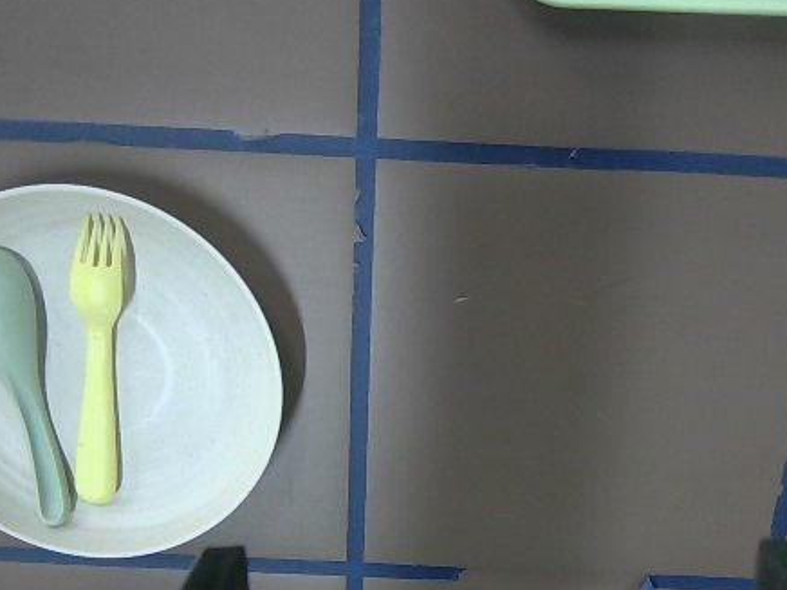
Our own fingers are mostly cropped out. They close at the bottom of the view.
Given the gripper's current pointing direction, how far ahead of the fingertips is the fork seen at (x=101, y=253)? [meters] No need to be exact. 0.26 m.
Forward gap along the tool axis between gripper tips and the plate seen at (x=197, y=363)? [meters] No need to be exact. 0.28 m.
Measure the sideways offset of the fork seen at (x=101, y=253) from the jaws. [meters] No need to be exact. 0.18 m left.
Before grasping the plate seen at (x=197, y=363), does the gripper need to go left? (Y/N) Y.
in my own camera frame should I move up or down so I'm pointing straight at the fork seen at (x=101, y=253) Up.
